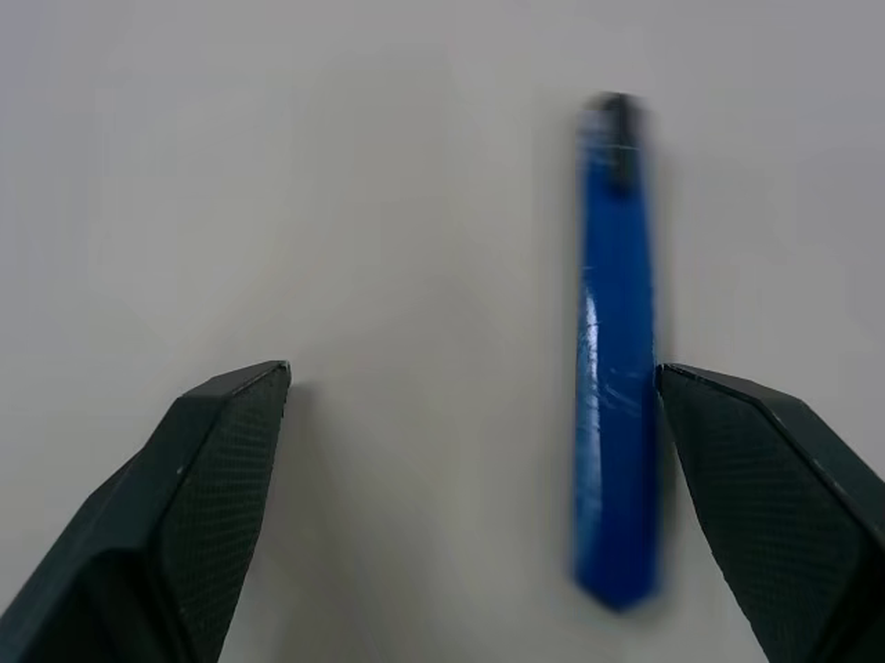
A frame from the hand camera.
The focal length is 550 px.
1 inch of clearance, enough for the blue cutter located at (614, 375)? (yes/no)

Yes.

The blue cutter located at (614, 375) length in inches?

About 3.9 inches.

